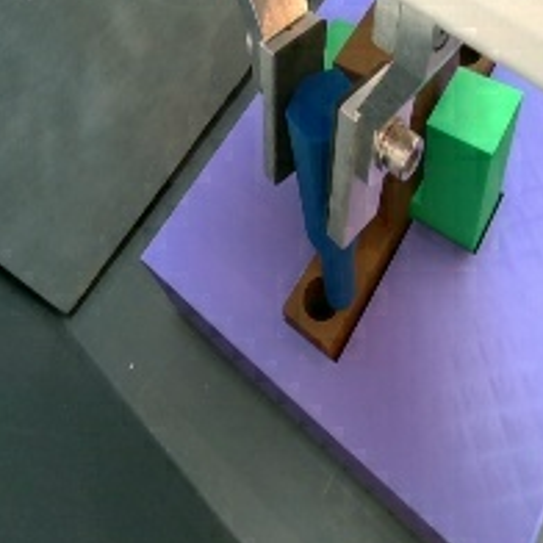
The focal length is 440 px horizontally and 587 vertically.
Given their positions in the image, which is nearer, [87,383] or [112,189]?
[87,383]

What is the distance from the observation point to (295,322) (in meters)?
0.219

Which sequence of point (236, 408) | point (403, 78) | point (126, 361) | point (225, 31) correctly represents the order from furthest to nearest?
point (225, 31) > point (126, 361) > point (236, 408) > point (403, 78)

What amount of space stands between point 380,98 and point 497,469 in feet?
0.443

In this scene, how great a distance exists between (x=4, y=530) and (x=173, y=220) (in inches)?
6.20

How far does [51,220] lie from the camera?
12.97 inches

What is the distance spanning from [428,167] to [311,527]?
155mm

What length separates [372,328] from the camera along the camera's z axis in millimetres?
215

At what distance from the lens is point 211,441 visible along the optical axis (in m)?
0.270

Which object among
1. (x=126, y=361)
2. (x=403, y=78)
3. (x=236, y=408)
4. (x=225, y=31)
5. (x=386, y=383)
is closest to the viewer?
(x=403, y=78)

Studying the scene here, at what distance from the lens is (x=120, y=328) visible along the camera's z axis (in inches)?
12.75

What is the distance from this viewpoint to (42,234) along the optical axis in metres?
0.327

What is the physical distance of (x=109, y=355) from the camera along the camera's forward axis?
1.039 feet

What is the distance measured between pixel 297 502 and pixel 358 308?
0.299 feet

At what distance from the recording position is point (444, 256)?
22.1cm

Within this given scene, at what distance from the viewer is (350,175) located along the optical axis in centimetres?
12.4

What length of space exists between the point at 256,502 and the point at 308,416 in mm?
66

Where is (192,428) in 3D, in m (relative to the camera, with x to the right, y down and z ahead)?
(-0.050, 0.075, 0.277)

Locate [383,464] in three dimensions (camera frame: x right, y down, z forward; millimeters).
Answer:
(50, 64, 190)

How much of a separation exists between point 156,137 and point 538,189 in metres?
0.277

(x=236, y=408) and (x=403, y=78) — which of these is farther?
(x=236, y=408)

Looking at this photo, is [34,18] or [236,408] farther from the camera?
[34,18]

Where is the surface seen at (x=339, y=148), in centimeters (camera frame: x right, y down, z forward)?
(1.9, -2.6, 12.1)
